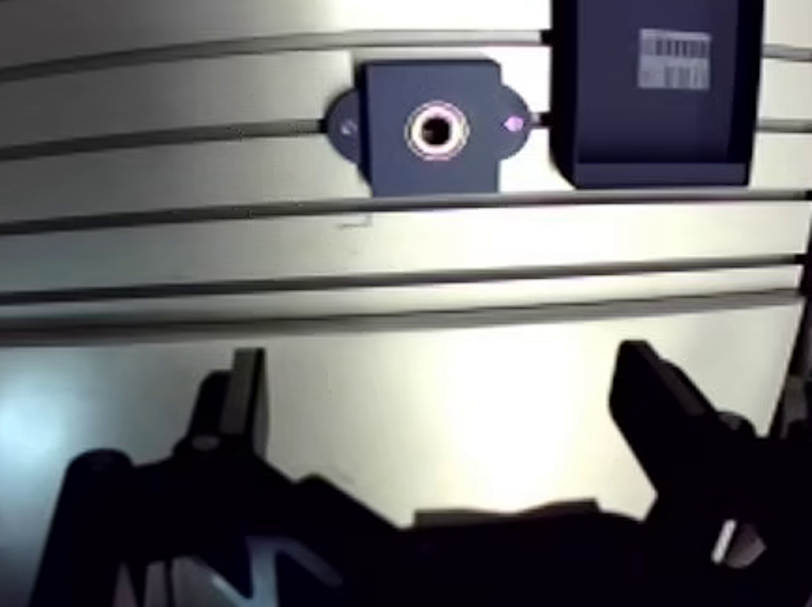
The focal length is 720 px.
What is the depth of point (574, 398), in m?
0.481
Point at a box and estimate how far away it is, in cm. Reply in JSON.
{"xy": [649, 126], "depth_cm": 40.1}
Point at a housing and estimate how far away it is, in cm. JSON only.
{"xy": [379, 98], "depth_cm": 37.9}
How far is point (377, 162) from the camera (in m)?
0.394
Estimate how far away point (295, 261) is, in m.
0.448
